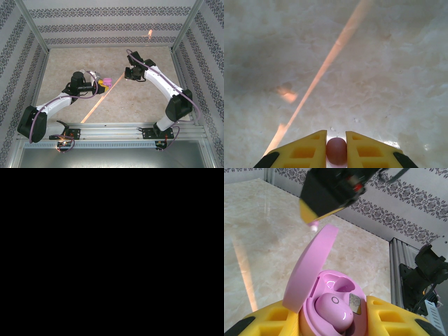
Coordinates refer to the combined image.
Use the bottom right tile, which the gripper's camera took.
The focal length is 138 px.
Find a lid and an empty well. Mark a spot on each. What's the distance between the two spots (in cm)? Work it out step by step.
Lid: pixel (315, 248), depth ≈ 6.3 cm
Empty well: pixel (343, 285), depth ≈ 10.5 cm
Offset across the image ≈ 3.1 cm
Depth offset = 10.5 - 6.3 = 4.2 cm
Total distance = sqrt(offset across the image^2 + depth offset^2) = sqrt(3.1^2 + 4.2^2) = 5.2 cm
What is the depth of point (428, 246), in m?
0.376
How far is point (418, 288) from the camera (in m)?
0.425
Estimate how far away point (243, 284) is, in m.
0.277
